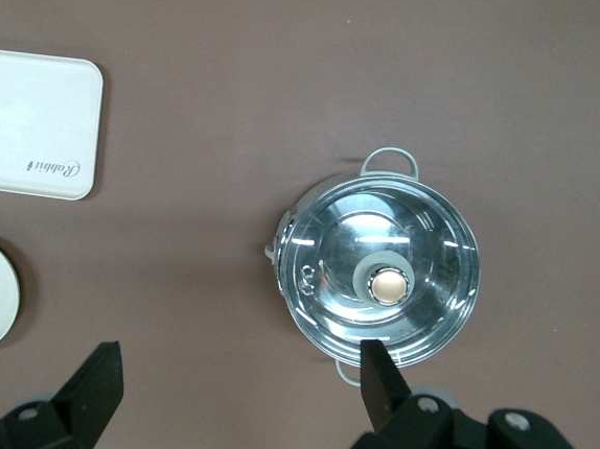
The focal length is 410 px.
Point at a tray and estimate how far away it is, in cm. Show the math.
Position in the image: (16, 115)
Edge pixels: (3, 190), (19, 53)
Span in pixels = √((19 − 3)² + (190 − 53)²) = 138 px
Physical span ≈ 22.0 cm
Distance = focal length × physical span / span in pixels = 410 × 22.0 / 138 = 65.4 cm
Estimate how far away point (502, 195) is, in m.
0.612
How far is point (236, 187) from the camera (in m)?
0.633
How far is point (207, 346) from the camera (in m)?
0.652
